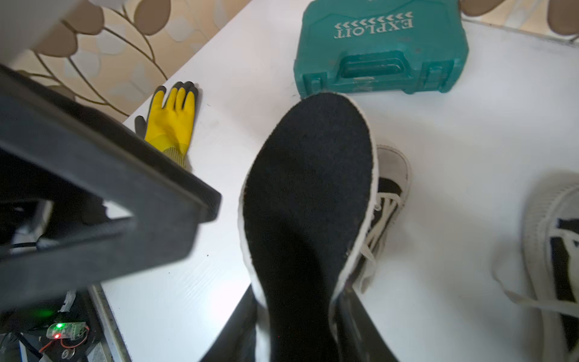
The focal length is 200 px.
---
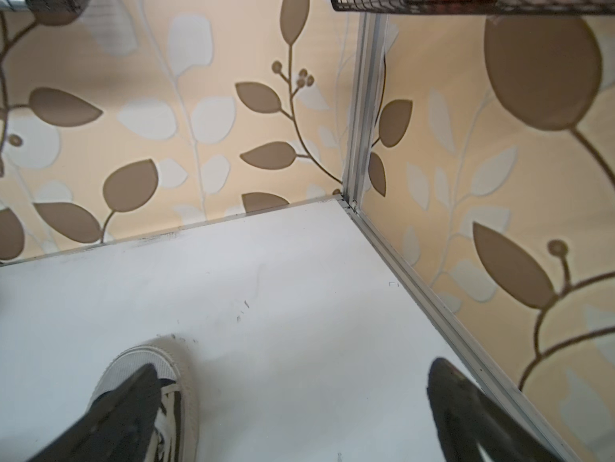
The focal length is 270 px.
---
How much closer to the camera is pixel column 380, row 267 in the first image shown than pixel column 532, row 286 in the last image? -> 2.0 inches.
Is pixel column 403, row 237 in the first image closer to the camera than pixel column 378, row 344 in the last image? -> Yes.
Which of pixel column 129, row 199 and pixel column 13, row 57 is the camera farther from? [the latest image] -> Pixel column 129, row 199.
